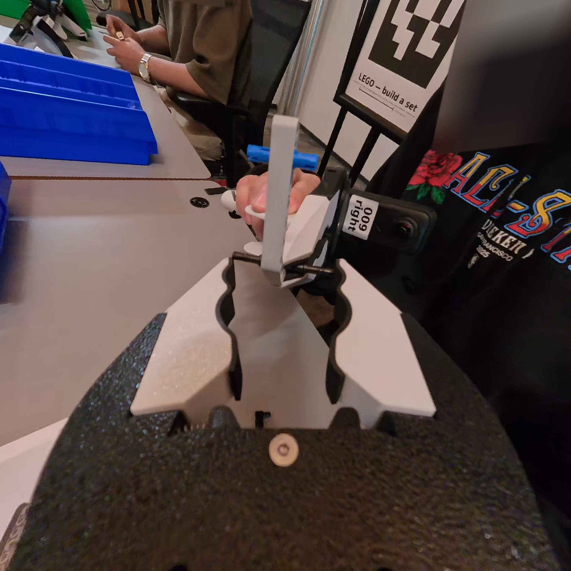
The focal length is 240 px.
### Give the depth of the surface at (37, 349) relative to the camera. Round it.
The camera is 23 centimeters from the surface at (37, 349).

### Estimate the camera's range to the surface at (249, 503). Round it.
I'd estimate 4 centimeters.

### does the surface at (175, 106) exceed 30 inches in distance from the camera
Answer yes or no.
yes

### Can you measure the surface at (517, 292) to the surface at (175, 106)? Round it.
My estimate is 115 centimeters.

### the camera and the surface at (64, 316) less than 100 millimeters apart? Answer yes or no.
no

